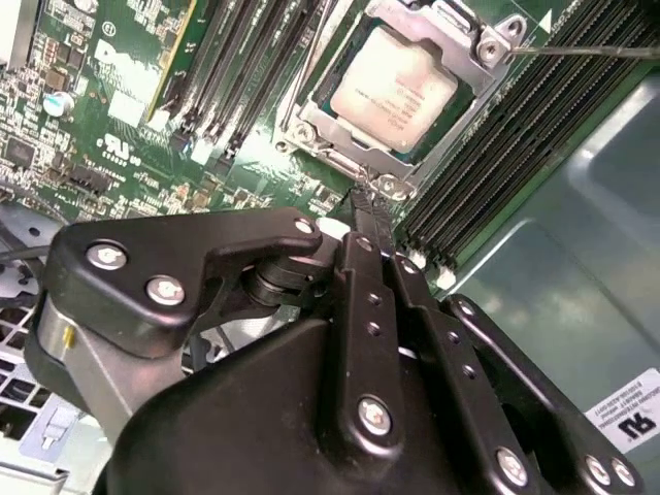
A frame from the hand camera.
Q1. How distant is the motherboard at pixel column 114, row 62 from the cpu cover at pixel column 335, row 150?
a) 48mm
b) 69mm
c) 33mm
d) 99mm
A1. d

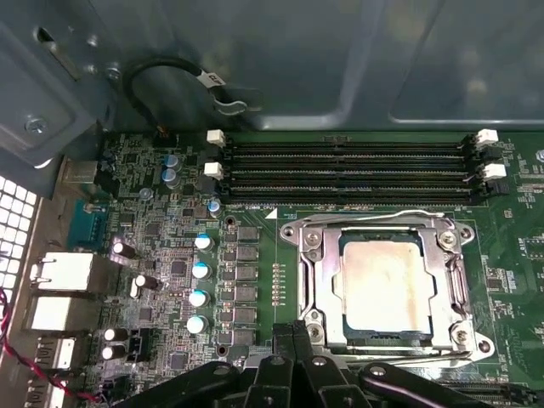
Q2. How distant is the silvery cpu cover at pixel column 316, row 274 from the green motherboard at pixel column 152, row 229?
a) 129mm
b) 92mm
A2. b

